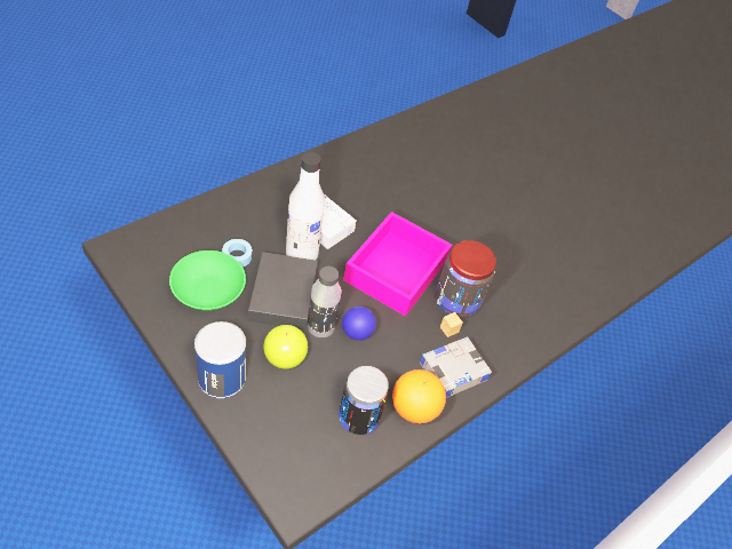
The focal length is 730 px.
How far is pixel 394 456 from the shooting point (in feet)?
3.627

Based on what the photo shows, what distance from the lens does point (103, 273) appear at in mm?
1244

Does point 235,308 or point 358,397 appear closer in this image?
point 358,397

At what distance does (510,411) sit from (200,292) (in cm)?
131.1

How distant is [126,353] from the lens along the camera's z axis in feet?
7.226

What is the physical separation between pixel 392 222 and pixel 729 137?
915 millimetres

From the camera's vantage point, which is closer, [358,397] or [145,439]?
[358,397]

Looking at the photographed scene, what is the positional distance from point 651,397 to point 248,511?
4.351 ft

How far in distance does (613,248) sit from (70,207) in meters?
1.875

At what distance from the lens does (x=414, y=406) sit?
1.094 metres

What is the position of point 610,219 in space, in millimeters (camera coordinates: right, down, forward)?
(502, -114, 1495)

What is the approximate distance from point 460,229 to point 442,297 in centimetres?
20.7

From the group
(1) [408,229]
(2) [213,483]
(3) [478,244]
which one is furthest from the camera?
(2) [213,483]

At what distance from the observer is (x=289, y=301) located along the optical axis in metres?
1.219

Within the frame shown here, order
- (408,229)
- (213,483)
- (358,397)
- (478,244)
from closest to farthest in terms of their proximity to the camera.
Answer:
(358,397), (478,244), (408,229), (213,483)

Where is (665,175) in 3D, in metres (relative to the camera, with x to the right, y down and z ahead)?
(0.660, -0.218, 1.605)

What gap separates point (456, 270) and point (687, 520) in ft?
4.588

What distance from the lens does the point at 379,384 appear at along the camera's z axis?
1056mm

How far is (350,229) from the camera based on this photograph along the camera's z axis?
136.2cm

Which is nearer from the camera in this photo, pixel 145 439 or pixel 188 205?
pixel 188 205

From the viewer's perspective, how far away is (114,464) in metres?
1.987

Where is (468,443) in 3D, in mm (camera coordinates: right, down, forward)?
(305, 503, 2169)

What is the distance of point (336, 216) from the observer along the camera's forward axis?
1355mm
